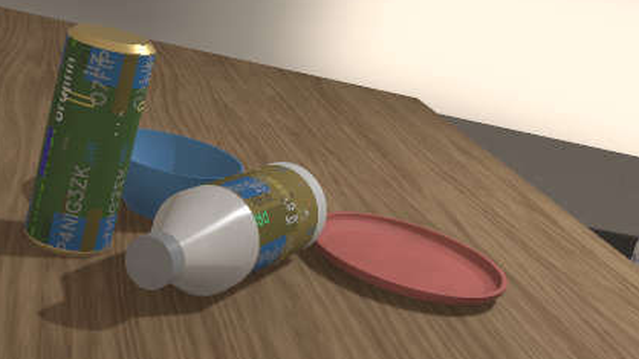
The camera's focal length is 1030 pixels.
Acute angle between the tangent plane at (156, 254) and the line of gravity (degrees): 0
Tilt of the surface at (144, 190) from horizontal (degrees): 59
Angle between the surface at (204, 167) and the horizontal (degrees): 62
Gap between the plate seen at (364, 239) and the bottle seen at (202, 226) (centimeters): 0.8
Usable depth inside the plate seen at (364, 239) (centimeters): 1.0
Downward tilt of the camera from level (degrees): 15
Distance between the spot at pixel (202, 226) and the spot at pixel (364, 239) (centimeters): 23.6
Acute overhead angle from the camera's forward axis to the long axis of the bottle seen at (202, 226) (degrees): 19
